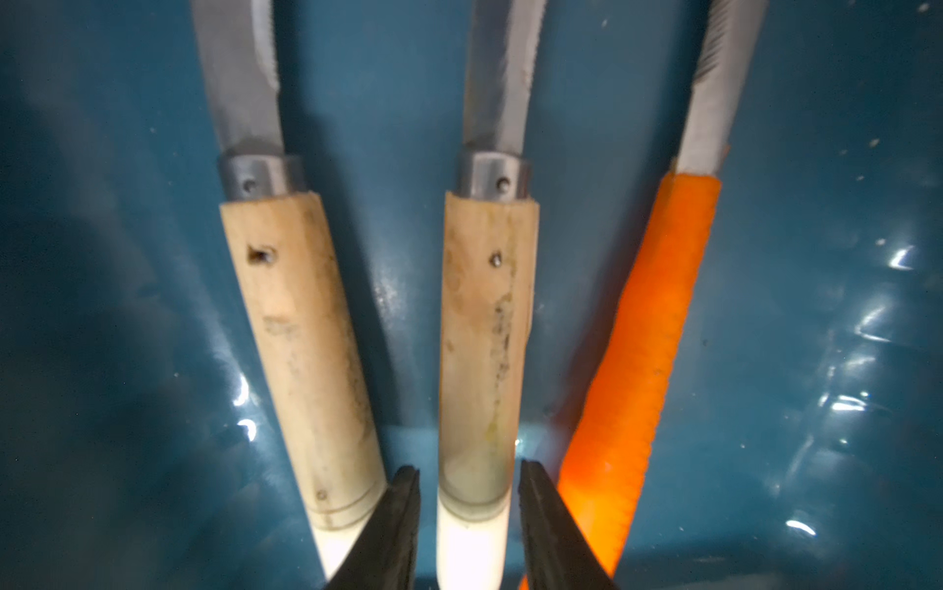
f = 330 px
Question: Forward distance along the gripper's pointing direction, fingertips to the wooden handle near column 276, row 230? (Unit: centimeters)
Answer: 0.7 centimeters.

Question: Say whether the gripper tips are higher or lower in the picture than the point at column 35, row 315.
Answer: Lower.

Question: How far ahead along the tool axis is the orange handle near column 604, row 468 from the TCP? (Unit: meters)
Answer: 0.006 meters.

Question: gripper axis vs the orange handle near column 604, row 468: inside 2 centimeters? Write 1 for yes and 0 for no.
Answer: 0

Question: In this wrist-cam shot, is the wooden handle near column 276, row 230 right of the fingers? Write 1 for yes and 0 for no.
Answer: 0

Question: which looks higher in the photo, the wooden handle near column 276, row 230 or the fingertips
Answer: The wooden handle near column 276, row 230.

